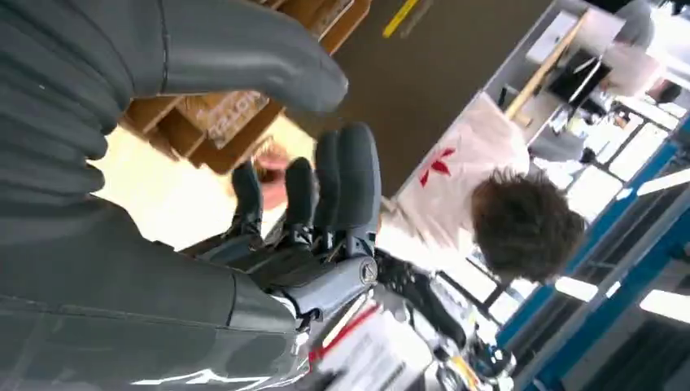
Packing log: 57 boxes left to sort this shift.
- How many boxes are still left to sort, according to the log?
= 57 boxes
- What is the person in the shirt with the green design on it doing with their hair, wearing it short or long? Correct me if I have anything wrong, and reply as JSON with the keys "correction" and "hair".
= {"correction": "The design on the shirt is red, not green.", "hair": "short"}
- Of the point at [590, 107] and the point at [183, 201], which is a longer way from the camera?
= point at [590, 107]
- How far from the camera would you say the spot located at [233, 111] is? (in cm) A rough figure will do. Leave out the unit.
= 26
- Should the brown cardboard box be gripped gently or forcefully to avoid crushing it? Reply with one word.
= Gently
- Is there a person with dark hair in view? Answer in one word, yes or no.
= Yes
